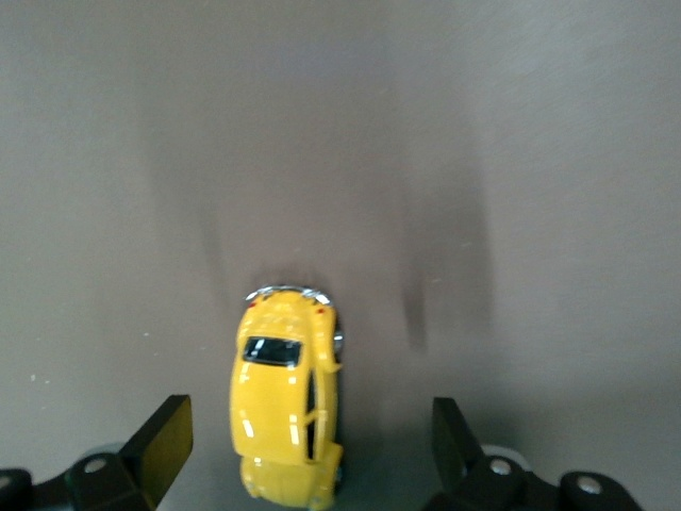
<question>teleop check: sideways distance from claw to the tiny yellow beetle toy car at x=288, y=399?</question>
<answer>For the tiny yellow beetle toy car at x=288, y=399: 1.2 centimeters left.</answer>
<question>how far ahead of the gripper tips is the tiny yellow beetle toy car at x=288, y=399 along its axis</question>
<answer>0.7 centimeters in the pointing direction.</answer>
